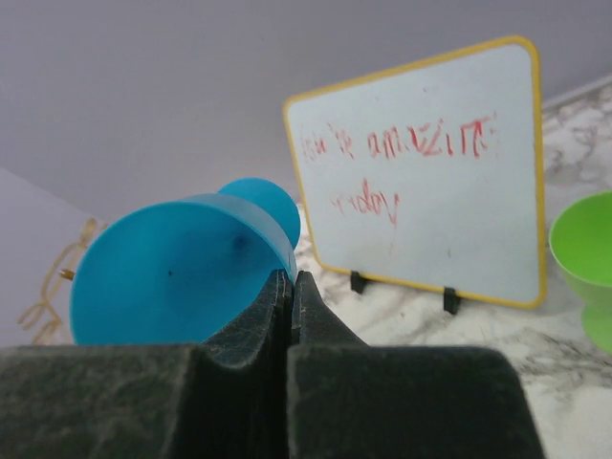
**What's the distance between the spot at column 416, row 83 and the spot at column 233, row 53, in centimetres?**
Approx. 29.0 centimeters

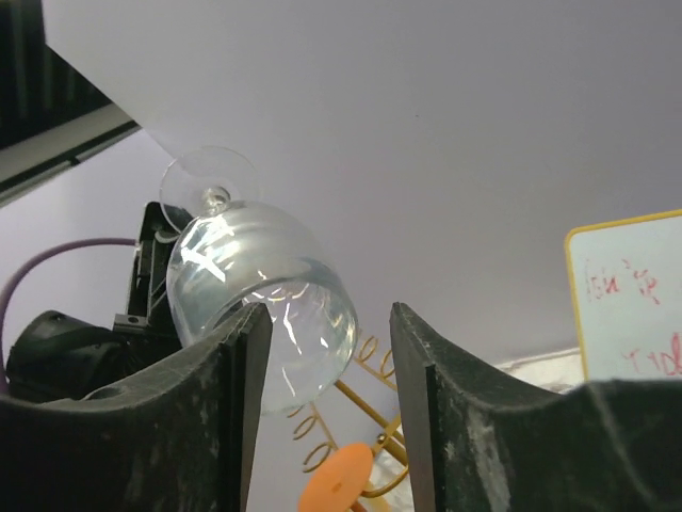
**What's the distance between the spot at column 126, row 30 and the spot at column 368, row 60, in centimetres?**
Approx. 51.7 centimeters

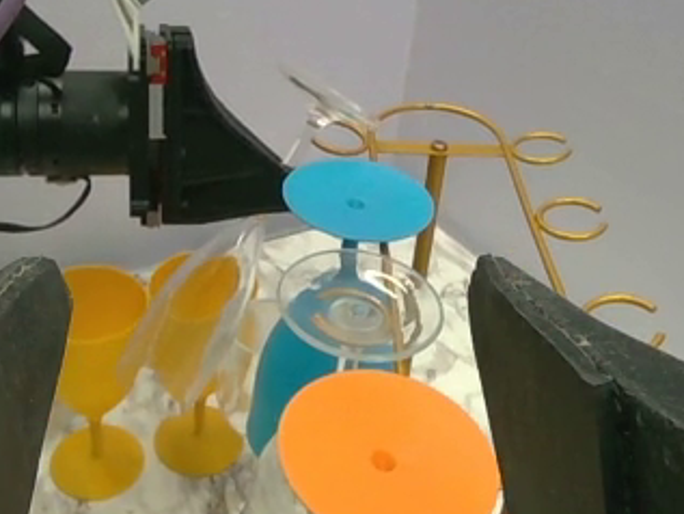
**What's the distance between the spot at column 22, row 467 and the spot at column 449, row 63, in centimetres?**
Approx. 86.4 centimeters

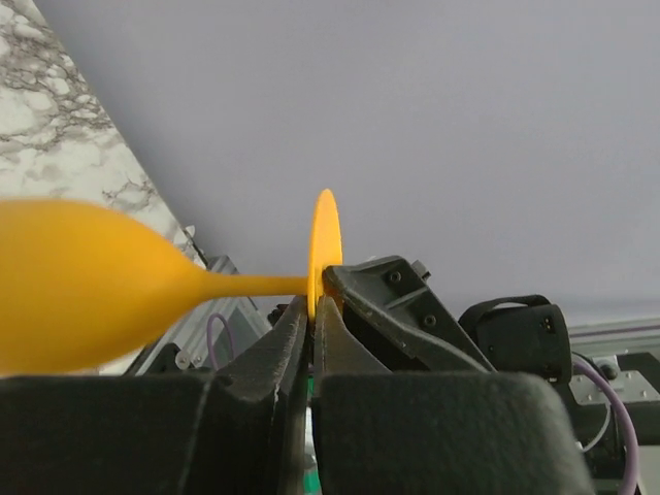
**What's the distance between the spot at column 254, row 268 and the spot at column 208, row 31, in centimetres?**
Approx. 41.0 centimeters

